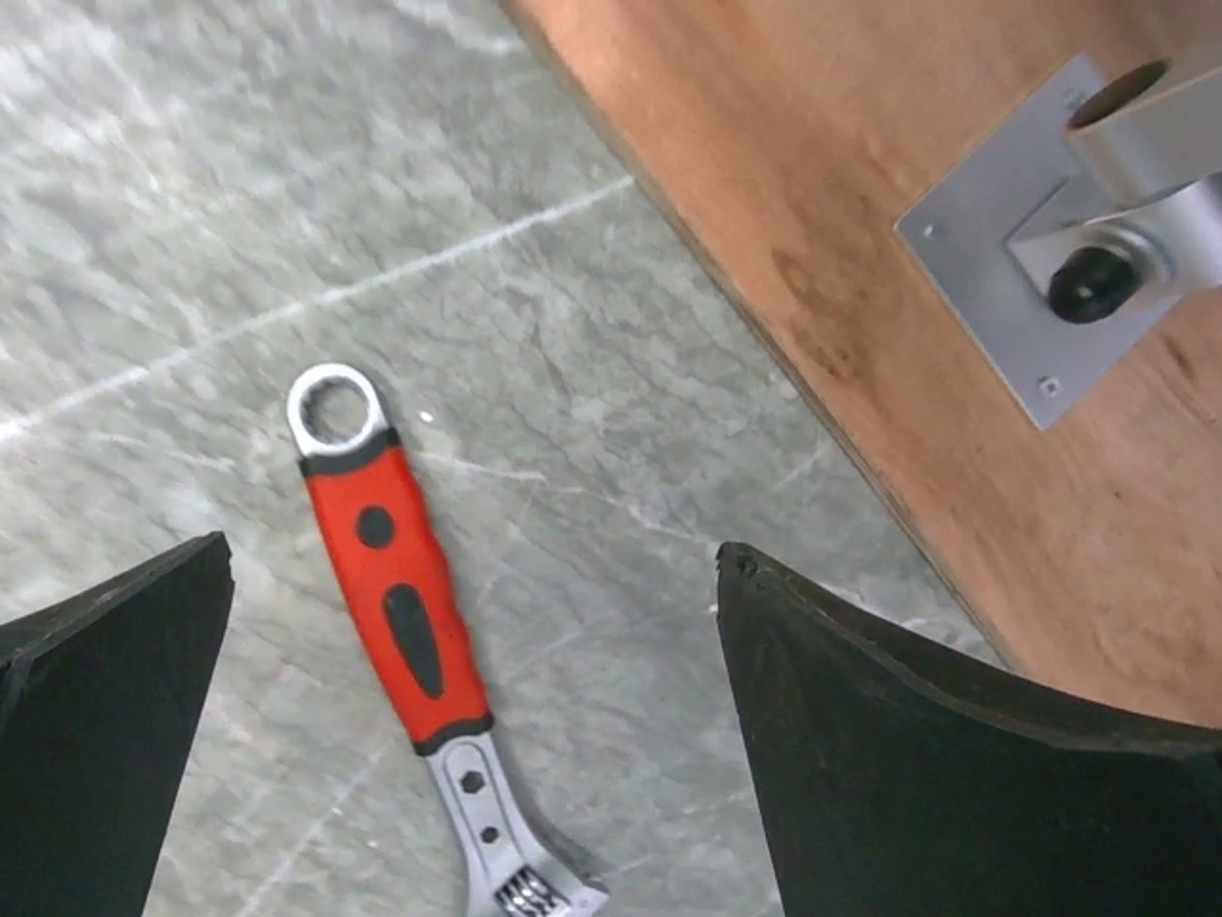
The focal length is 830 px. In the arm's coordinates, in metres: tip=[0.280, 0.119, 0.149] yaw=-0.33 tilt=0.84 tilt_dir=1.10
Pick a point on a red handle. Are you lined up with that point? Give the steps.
Red handle: at (386, 554)
Spot straight below the gripper: (423, 496)
Error right in the picture: about -0.012 m
Error up in the picture: about -0.019 m
Picture right, in the arm's axes = (cos(yaw), sin(yaw)) = (cos(-0.33), sin(-0.33)) = (0.946, -0.324)
Picture up, in the arm's axes = (-sin(yaw), cos(yaw)) = (0.324, 0.946)
Move = error right * picture right + error up * picture up = -0.012 * (0.946, -0.324) + (-0.019) * (0.324, 0.946) = (-0.018, -0.014) m
New position = tip + move = (0.280, 0.119) + (-0.018, -0.014) = (0.262, 0.105) m
Length of the move = sqrt((-0.018)^2 + (-0.014)^2) = 0.023 m
Lined up (within 0.02 m)? 0.023 >= 0.02, so no
